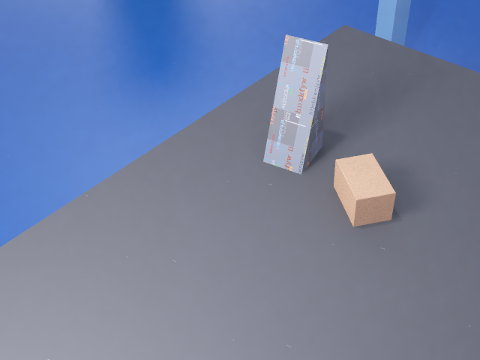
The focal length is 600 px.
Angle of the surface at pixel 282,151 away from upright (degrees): 23
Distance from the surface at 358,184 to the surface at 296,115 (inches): 6
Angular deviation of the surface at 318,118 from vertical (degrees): 0
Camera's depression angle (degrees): 42
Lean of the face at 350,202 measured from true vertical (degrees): 0
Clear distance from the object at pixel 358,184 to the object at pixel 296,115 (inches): 2
